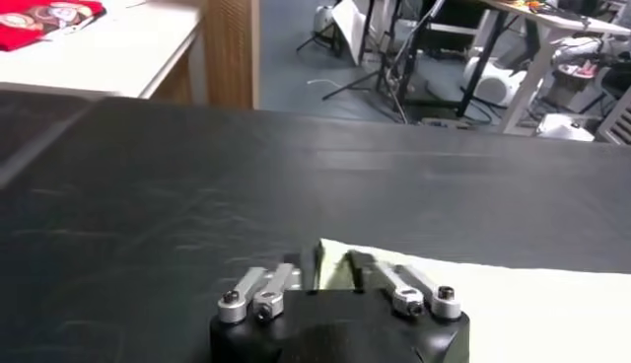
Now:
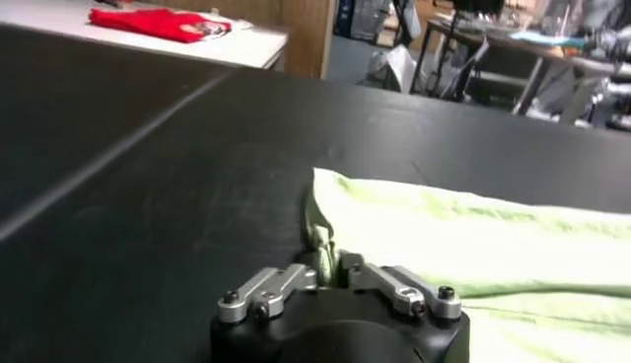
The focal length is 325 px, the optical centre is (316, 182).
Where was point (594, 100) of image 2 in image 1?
[553, 56]
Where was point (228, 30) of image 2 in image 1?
[98, 13]
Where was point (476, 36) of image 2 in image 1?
out of view
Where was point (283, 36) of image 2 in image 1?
[194, 13]
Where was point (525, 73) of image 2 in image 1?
[476, 23]
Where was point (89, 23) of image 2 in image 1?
out of view
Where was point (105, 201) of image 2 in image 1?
out of view
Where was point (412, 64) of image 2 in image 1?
[361, 18]
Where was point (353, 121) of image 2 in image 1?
[295, 228]
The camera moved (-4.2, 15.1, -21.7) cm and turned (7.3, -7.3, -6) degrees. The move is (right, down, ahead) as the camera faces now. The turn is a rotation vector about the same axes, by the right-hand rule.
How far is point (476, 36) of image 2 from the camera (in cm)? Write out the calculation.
Same point in image 1: out of view, so can't triangulate
Depth by eye ≈ 206.1 cm
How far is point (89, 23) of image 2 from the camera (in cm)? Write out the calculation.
Same point in image 1: out of view, so can't triangulate
Depth by eye ≈ 73.5 cm
